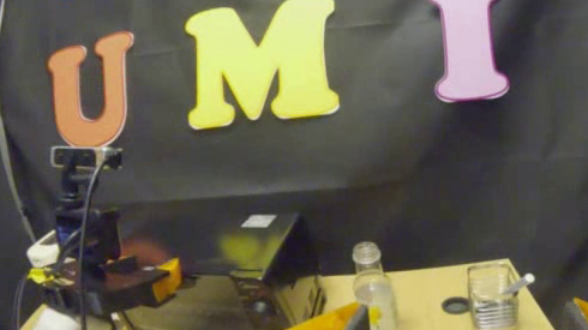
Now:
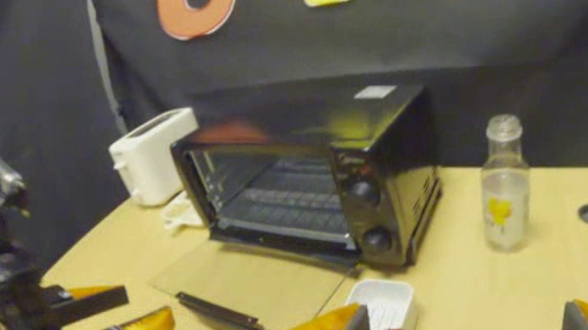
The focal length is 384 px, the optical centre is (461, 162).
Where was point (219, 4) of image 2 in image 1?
[111, 117]
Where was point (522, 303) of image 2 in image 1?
out of view
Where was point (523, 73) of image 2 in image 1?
[386, 189]
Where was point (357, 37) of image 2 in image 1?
[236, 160]
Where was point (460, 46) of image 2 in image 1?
[326, 166]
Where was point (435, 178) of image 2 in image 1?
[317, 287]
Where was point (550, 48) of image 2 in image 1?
[405, 163]
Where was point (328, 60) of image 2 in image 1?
[212, 179]
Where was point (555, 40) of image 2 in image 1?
[408, 156]
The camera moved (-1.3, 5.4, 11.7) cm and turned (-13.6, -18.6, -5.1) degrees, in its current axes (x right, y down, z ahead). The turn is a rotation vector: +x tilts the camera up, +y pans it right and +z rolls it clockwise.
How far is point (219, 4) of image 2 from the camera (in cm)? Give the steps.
Same point in image 1: (111, 117)
Lens distortion: too large to triangulate
Depth ≈ 71.6 cm
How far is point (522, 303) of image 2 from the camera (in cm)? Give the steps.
Same point in image 1: out of view, so can't triangulate
Depth ≈ 39.4 cm
